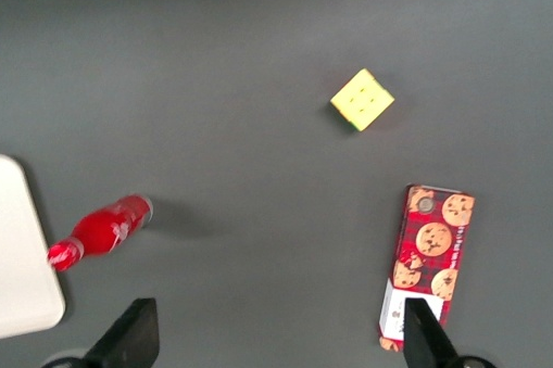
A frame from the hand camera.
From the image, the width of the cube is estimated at 6.0 cm.
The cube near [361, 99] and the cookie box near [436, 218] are 19.3 cm apart.
